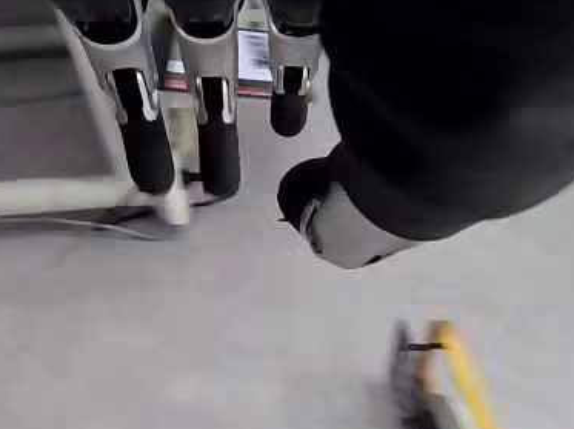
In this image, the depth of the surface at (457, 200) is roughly 81 mm.
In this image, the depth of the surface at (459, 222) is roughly 90 mm.
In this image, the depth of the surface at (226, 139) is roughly 185 mm.
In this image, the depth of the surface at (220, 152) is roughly 189 mm.
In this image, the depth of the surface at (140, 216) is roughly 855 mm.
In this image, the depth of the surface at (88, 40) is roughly 123 mm.
